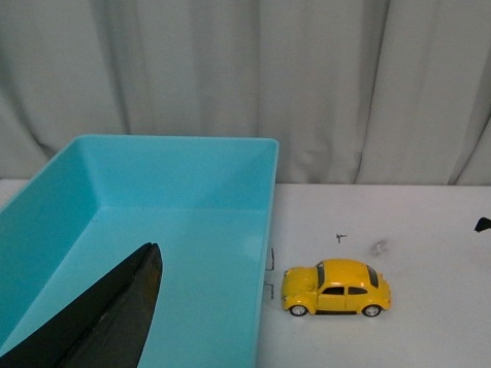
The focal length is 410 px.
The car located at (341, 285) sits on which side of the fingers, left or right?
right
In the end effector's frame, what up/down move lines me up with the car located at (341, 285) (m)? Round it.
0.22 down
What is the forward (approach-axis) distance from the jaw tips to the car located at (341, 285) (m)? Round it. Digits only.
0.19
